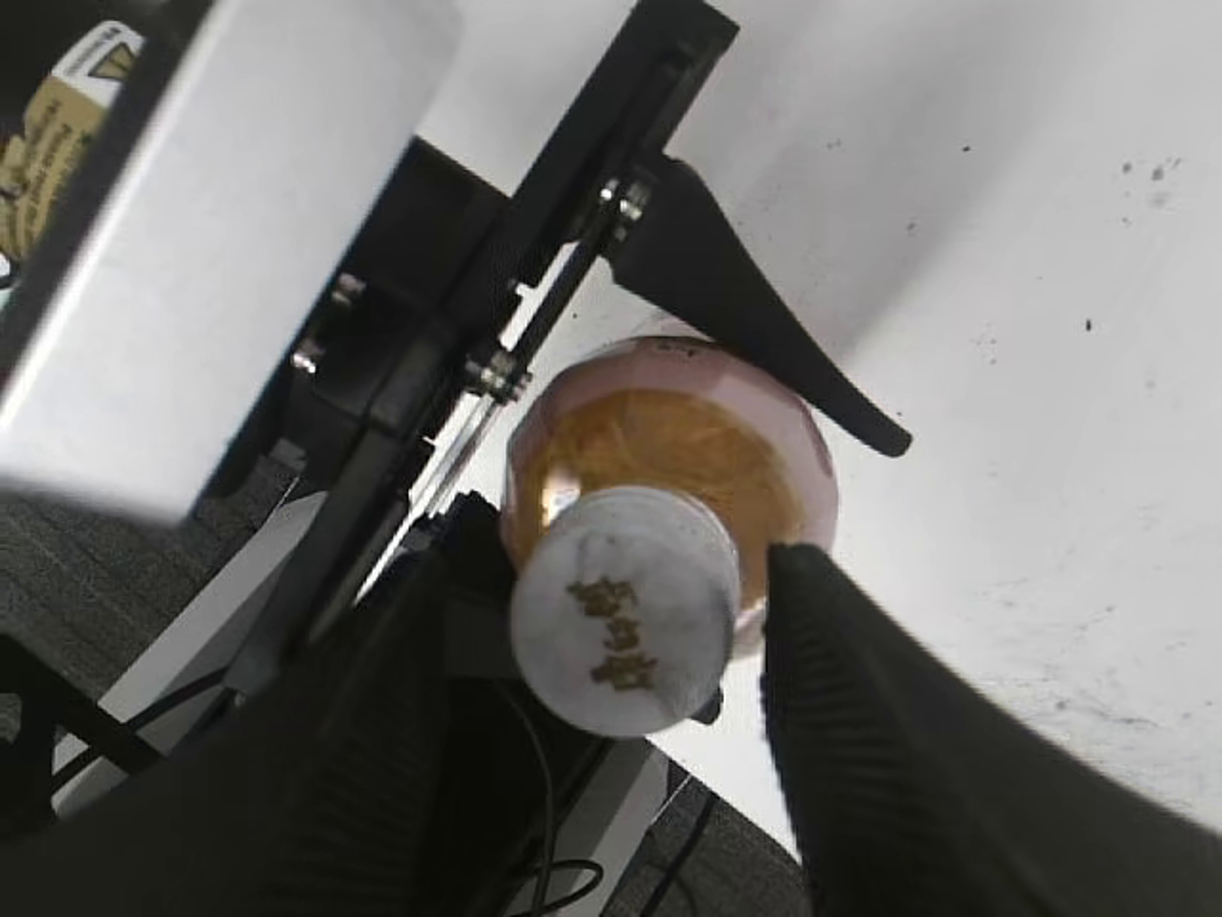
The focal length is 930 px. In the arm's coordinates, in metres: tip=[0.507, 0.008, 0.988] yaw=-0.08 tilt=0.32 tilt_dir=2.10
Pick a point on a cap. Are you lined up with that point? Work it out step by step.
Cap: pixel (621, 608)
Where the gripper would land: (606, 619)
Offset right in the image: about 0.002 m
Offset up in the image: about 0.001 m
Image right, in the arm's axes = (cos(yaw), sin(yaw)) = (cos(-0.08), sin(-0.08)) = (0.997, -0.080)
Image up, in the arm's axes = (-sin(yaw), cos(yaw)) = (0.080, 0.997)
Move = offset right * image right + offset up * image up = 0.002 * (0.997, -0.080) + 0.001 * (0.080, 0.997) = (0.002, 0.001) m
New position = tip + move = (0.507, 0.008) + (0.002, 0.001) = (0.509, 0.009) m
Distance to move = sqrt(0.002^2 + 0.001^2) = 0.002 m
Lined up (within 0.02 m)? 0.002 < 0.02, so yes
